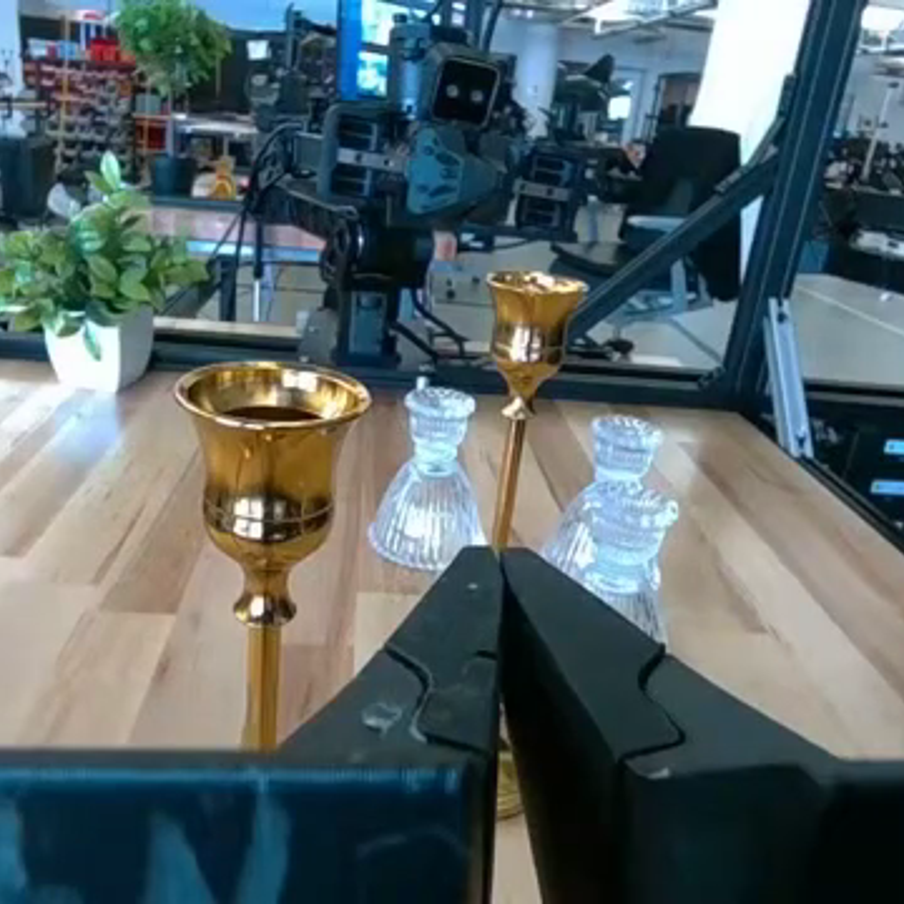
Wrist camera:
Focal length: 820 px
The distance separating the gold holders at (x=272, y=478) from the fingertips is 5 cm.
